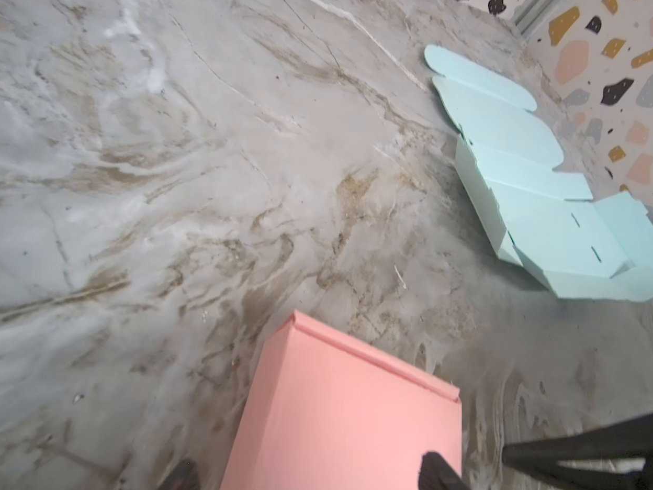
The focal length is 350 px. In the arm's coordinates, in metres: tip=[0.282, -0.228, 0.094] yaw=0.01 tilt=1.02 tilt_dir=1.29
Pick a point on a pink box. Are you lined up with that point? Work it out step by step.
Pink box: pixel (334, 437)
Spot straight below the gripper: (250, 483)
Offset right in the picture ≈ 0.036 m
Offset up in the picture ≈ 0.016 m
Picture right, in the arm's axes = (cos(yaw), sin(yaw)) = (cos(0.01), sin(0.01)) = (1.000, 0.010)
Picture up, in the arm's axes = (-sin(yaw), cos(yaw)) = (-0.010, 1.000)
Move = offset right × picture right + offset up × picture up = 0.036 × (1.000, 0.010) + 0.016 × (-0.010, 1.000) = (0.036, 0.016) m
Target = tip + move = (0.282, -0.228) + (0.036, 0.016) = (0.318, -0.212) m
Length of the move = √(0.036² + 0.016²) = 0.039 m
Lined up (within 0.02 m)? 0.039 ≥ 0.02, so no
